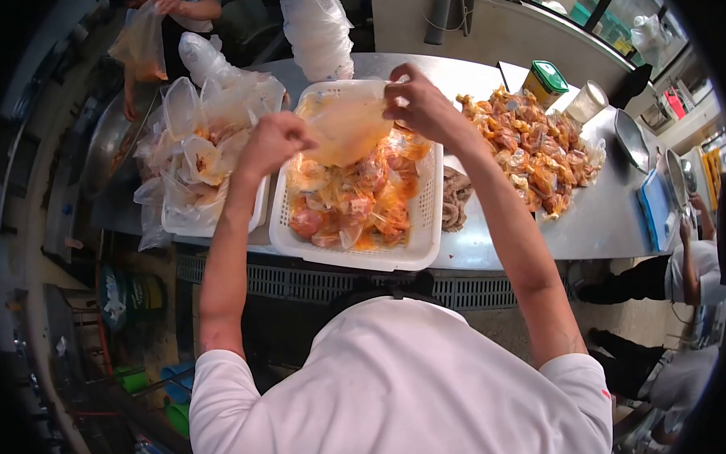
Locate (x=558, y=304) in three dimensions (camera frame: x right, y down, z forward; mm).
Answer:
(240, 94, 222)

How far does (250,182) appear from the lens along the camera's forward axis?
28.8cm

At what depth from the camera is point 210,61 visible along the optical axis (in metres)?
0.543

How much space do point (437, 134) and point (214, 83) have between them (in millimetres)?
608

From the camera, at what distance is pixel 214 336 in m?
0.256

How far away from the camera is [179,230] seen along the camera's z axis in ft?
1.684

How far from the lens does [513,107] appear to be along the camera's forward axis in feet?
1.855

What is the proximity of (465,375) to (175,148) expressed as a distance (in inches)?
31.20

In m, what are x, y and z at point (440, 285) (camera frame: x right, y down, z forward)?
(0.477, 0.359, 1.431)

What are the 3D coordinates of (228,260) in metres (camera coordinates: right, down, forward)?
(-0.182, 0.044, 0.297)

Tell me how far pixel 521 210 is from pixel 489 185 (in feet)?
0.178

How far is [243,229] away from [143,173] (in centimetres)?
74.4

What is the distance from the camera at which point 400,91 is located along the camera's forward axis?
284 millimetres

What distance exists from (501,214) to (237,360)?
0.369 meters

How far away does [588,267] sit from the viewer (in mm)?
1240

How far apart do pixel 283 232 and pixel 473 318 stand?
4.561 feet

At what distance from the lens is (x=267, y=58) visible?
1580mm

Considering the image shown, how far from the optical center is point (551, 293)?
0.239m
